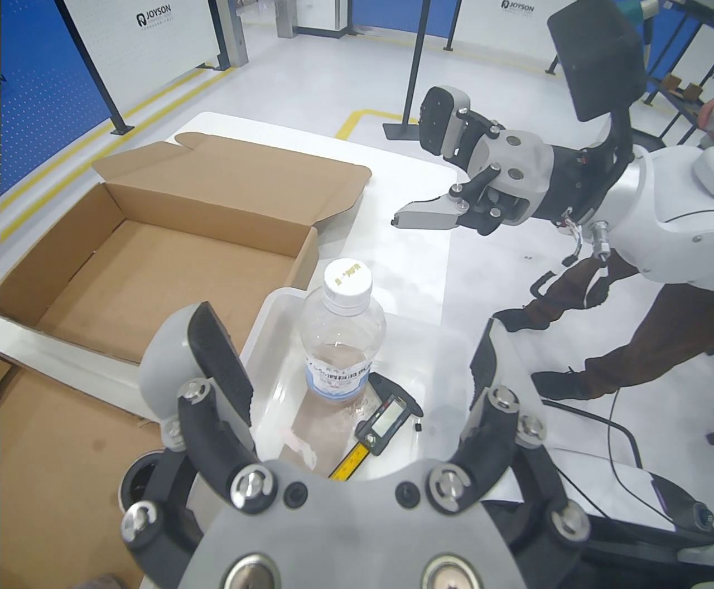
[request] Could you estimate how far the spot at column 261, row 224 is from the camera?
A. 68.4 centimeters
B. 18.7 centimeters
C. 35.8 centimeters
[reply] C
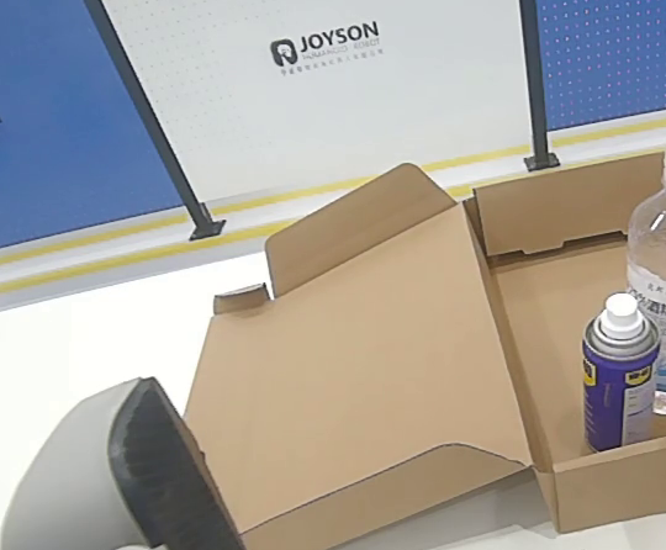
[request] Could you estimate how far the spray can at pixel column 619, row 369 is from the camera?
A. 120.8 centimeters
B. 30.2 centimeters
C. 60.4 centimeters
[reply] B
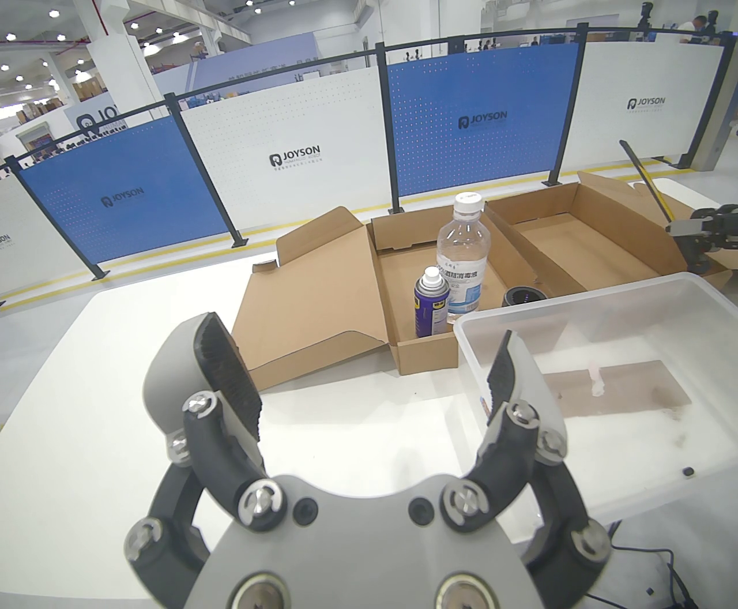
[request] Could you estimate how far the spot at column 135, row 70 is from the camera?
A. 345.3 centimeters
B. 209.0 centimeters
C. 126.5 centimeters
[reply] B
